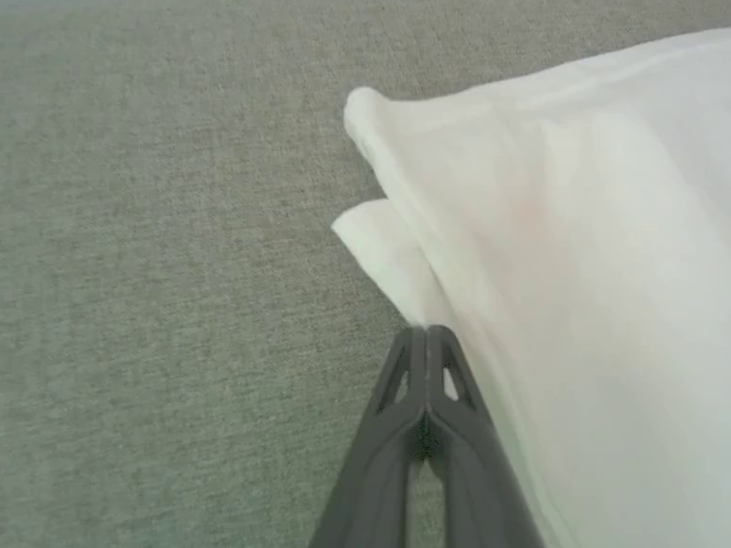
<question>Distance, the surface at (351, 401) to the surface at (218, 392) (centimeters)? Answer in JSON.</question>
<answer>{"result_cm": 3.4}</answer>
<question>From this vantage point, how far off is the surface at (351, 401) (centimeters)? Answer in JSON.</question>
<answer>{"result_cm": 12.7}</answer>
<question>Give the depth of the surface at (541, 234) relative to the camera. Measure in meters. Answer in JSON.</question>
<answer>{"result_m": 0.132}</answer>
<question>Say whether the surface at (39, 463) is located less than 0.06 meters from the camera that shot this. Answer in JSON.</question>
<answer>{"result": false}</answer>
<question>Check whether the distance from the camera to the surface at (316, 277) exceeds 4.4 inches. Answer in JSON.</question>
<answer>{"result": true}</answer>
